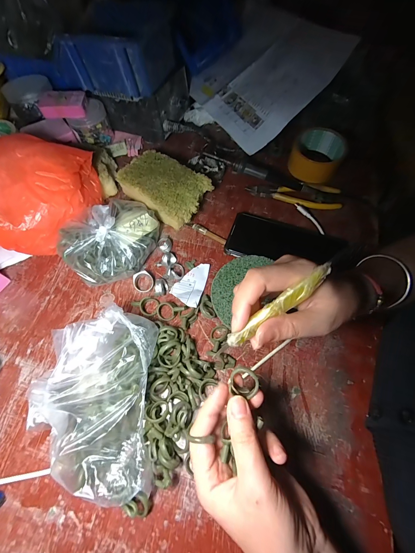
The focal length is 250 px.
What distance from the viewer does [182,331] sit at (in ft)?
1.014

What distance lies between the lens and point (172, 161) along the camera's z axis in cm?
41.0

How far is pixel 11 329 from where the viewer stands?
0.326 m

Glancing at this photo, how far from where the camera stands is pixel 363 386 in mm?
291

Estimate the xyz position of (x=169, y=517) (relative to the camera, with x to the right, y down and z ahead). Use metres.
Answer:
(-0.037, 0.231, 0.241)

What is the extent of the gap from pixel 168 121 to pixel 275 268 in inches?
16.20

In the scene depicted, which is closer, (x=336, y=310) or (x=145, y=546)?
(x=336, y=310)

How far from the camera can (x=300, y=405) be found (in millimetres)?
283

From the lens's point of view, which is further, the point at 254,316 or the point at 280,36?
the point at 280,36

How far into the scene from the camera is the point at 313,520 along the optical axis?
0.192 m

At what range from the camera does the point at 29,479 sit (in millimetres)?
251

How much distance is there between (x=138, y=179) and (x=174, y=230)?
9.7 centimetres

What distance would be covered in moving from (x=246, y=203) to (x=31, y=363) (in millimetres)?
378

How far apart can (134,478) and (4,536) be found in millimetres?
144

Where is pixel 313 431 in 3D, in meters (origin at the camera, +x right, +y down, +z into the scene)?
(0.114, 0.168, 0.272)

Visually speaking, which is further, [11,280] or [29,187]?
[11,280]

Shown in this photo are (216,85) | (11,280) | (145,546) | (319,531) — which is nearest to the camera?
(319,531)

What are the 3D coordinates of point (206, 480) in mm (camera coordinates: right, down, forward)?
(-1, 162, 198)

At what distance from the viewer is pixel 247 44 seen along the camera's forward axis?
1.636 ft

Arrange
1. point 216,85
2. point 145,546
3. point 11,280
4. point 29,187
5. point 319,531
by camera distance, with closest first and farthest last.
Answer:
point 319,531
point 145,546
point 29,187
point 11,280
point 216,85

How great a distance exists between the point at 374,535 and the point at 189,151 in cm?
57.8

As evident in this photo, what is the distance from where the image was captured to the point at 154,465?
0.244 m

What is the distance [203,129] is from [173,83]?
0.100 m
